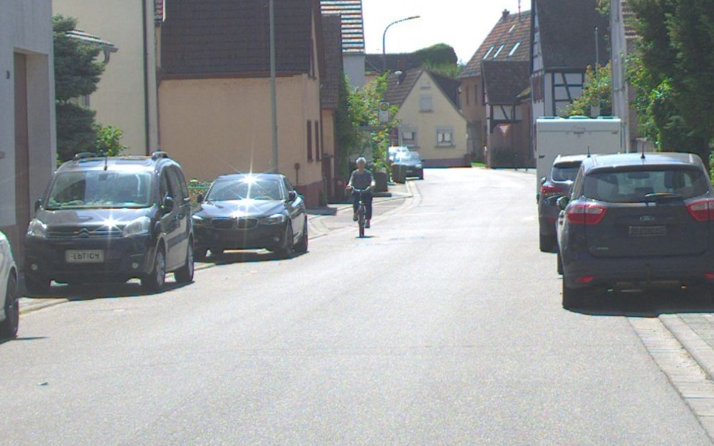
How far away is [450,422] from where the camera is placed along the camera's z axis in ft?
47.7

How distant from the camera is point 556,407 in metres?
15.4

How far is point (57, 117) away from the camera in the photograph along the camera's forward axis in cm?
3923

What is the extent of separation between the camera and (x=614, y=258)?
24.9 m

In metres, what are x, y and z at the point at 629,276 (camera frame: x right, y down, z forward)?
(2.78, 0.54, 24.83)

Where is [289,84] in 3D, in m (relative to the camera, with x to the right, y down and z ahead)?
(-2.18, -4.44, 78.87)

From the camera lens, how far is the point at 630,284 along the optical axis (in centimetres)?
2531

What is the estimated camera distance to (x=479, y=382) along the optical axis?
17148 mm

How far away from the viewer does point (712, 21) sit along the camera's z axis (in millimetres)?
38551

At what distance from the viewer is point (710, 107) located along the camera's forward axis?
39107 mm

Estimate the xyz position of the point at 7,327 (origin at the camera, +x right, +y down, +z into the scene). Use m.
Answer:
(-3.19, 0.94, 22.49)

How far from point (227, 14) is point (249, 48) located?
1562 mm

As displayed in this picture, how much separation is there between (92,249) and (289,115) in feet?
157

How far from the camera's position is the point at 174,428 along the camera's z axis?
46.8 ft

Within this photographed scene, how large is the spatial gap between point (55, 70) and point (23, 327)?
1627 cm
